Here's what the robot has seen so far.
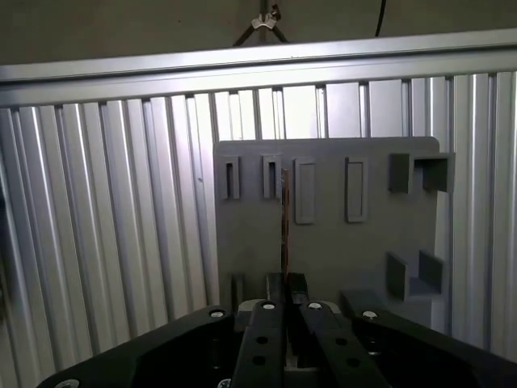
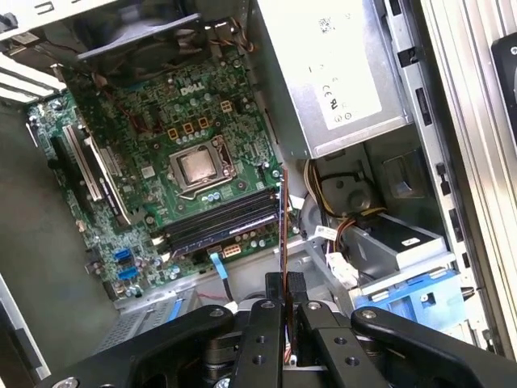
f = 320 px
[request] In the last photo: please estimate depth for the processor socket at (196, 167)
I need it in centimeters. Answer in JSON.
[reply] {"result_cm": 36.6}
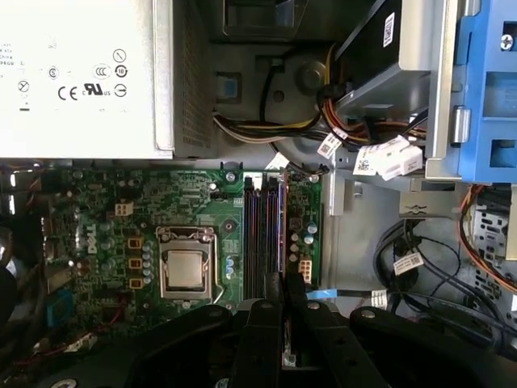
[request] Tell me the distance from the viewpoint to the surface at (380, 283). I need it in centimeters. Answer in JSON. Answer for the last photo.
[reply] {"result_cm": 30.7}
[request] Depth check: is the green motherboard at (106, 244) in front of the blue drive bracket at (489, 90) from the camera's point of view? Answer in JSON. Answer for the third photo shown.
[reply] {"result": false}
